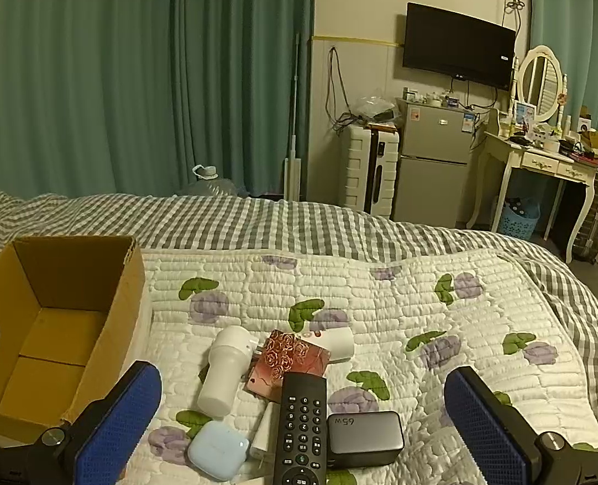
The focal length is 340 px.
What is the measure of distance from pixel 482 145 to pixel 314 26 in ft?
4.135

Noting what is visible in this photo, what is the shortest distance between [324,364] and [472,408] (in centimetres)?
24.9

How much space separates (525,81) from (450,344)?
213.4 cm

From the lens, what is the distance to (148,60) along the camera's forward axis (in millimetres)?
1634

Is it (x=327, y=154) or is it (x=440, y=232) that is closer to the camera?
(x=440, y=232)

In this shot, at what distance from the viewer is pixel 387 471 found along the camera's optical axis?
0.242 meters

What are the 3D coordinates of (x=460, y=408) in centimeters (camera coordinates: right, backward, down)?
(4.9, -8.6, 5.0)

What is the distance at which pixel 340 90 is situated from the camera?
75.92 inches

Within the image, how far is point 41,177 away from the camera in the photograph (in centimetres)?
103.2

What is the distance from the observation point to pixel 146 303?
33.3 centimetres

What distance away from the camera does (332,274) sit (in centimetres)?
41.4

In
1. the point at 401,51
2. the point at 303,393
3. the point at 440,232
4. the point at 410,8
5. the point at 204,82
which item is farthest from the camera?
the point at 204,82

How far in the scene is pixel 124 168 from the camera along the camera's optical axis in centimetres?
157.3

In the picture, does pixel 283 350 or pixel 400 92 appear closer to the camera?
pixel 283 350

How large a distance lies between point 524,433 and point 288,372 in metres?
0.254

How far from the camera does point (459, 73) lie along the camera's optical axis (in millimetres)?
1710

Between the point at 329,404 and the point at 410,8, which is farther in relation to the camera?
the point at 410,8

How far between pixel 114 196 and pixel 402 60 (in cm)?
182.8

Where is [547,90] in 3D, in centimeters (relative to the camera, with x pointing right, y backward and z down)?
(157.8, -159.3, -101.4)

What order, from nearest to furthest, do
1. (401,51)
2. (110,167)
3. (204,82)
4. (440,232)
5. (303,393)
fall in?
(303,393) → (440,232) → (110,167) → (401,51) → (204,82)

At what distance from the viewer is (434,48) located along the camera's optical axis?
1.664 meters

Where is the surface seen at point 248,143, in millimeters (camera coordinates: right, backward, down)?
(-329, -2169, -654)

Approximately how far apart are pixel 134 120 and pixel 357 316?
1.723 m
